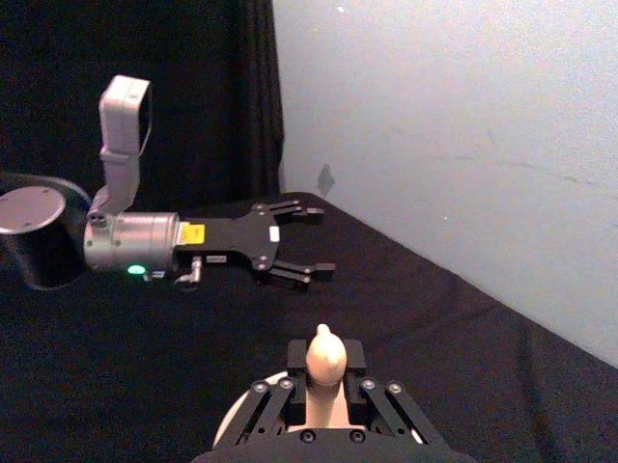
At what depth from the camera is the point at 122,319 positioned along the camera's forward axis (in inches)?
18.22

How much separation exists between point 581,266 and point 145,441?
46.1cm

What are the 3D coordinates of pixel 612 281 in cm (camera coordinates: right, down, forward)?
(31.0, 5.0, 38.2)

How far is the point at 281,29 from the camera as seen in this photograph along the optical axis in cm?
86.2

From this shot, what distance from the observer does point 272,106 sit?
0.939 meters

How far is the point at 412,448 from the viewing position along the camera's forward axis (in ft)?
0.310

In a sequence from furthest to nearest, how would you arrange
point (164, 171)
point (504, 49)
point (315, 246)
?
point (164, 171) > point (315, 246) > point (504, 49)

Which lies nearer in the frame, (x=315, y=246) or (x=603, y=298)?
(x=603, y=298)

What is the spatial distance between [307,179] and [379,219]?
27.5cm

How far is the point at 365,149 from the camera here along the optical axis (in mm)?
690

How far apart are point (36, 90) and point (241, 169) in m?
0.463

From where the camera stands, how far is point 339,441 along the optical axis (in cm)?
9.6

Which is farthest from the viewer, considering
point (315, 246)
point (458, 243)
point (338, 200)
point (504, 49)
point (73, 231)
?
point (338, 200)

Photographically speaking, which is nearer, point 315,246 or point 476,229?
point 476,229

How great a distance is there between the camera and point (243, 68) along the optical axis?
90.6cm

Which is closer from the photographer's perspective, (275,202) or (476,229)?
(476,229)

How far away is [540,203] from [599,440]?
0.237 meters

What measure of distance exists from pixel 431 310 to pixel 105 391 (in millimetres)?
373

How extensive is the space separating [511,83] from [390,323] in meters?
0.310

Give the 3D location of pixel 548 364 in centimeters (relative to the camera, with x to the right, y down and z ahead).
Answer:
(25.1, 13.7, 39.0)

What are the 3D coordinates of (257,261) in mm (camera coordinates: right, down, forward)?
(-45, 27, 346)

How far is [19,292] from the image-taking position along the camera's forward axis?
0.512 meters

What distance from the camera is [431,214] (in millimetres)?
582
